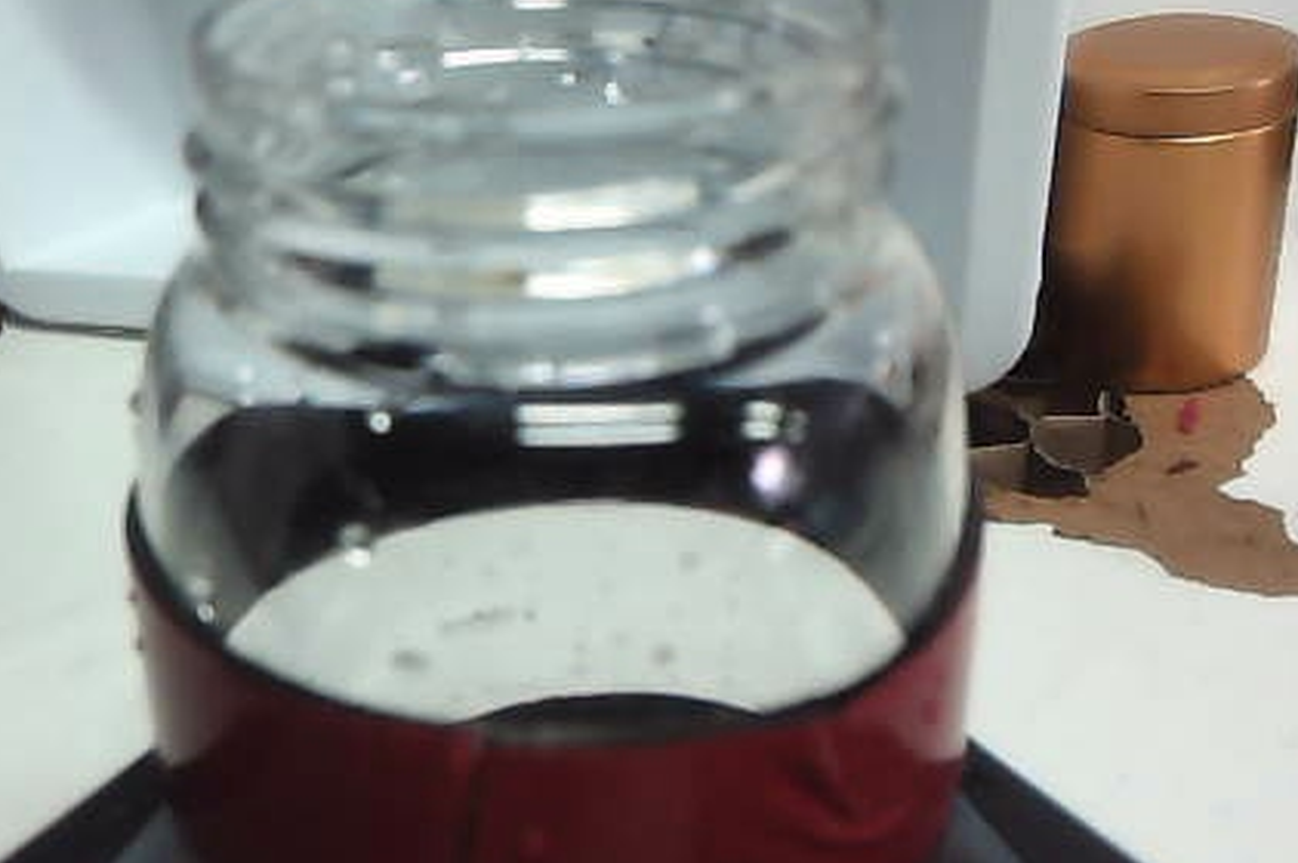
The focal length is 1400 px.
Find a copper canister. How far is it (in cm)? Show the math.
Position in the image: (1179, 118)
Endpoints: (1148, 390), (1191, 13)
Apparent size = √((1191 − 1148)² + (390 − 13)²) = 379 px
Actual size ≈ 7.8 cm
Depth = focal length × actual size ÷ apparent size = 1400 × 7.8 ÷ 379 = 28.8 cm
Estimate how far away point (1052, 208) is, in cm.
29.0
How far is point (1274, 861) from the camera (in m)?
0.194
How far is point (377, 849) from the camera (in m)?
0.075
